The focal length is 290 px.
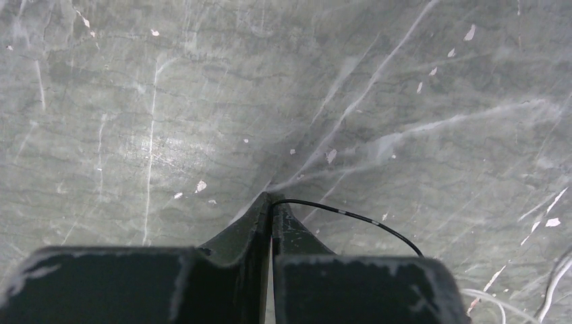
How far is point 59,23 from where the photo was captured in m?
0.12

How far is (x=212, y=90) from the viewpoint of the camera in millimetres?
130

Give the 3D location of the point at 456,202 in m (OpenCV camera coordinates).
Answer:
(0.096, 0.021, 0.162)

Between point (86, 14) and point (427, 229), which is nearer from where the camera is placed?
point (86, 14)

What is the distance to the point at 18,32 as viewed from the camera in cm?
11.6

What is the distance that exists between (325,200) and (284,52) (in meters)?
0.08

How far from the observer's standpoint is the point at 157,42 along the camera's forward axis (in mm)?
121

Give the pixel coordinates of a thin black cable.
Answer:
[364, 219]

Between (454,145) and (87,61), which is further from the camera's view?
(454,145)

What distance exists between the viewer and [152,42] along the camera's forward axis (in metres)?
0.12

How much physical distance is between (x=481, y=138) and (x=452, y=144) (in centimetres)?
1.6

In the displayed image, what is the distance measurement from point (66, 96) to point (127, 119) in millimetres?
27

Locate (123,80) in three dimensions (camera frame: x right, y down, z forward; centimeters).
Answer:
(-7.1, -3.6, 12.6)

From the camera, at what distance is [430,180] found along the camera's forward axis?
0.510 ft

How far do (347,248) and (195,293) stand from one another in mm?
146

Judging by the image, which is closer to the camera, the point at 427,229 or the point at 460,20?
the point at 460,20

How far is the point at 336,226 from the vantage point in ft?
0.53

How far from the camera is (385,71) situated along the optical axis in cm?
13.3
